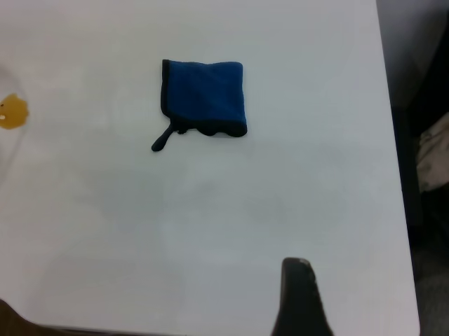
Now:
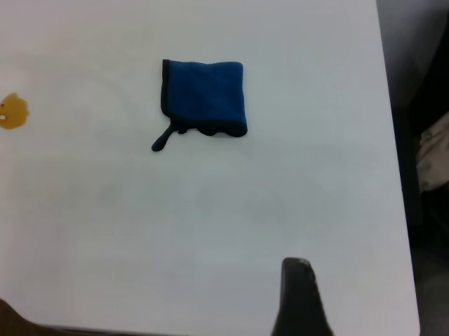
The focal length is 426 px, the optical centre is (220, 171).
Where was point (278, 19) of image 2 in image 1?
[277, 19]
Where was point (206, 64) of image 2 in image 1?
[206, 64]
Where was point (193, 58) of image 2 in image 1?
[193, 58]
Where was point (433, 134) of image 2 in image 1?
[433, 135]
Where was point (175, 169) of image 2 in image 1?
[175, 169]
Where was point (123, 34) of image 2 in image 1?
[123, 34]
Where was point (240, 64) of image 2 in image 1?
[240, 64]
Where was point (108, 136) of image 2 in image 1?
[108, 136]
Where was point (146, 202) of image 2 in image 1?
[145, 202]
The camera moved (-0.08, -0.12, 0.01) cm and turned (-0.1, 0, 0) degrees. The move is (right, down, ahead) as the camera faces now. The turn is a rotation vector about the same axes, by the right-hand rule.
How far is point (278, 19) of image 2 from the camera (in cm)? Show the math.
In image 1: (277, 19)
Lens distortion: small
With the camera's turn undone = (277, 19) rotated by (0.1, 0, 0) degrees = (277, 18)
Shift in x = 277 - 278 = -1 px, too small to triangulate
Depth ~ 65.4 cm
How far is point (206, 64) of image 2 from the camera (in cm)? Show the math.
In image 1: (206, 64)
Lens distortion: small
With the camera's turn undone = (206, 64) rotated by (0.1, 0, 0) degrees = (206, 63)
Shift in y = 63 - 64 = -1 px, too small to triangulate
Depth ~ 60.5 cm
